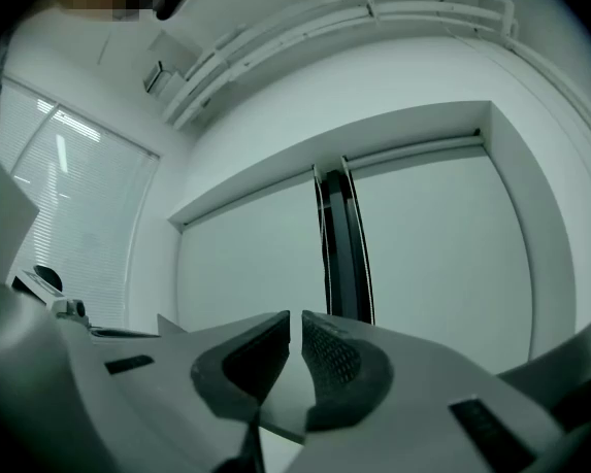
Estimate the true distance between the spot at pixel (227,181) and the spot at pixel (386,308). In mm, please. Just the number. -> 955
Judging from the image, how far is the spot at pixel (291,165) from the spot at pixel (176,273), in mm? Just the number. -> 1301
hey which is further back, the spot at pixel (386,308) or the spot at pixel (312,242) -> spot at pixel (312,242)
